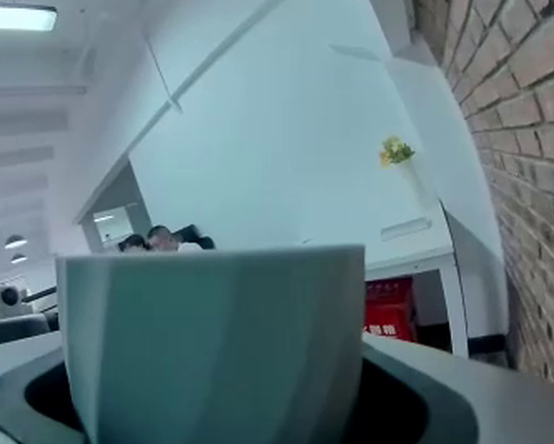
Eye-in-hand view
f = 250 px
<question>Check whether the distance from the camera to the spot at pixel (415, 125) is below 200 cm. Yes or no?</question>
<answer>Yes</answer>
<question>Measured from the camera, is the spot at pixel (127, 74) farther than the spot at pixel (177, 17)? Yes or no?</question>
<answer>Yes</answer>
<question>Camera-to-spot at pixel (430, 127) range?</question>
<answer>The z-distance from the camera to the spot at pixel (430, 127) is 94 cm.</answer>
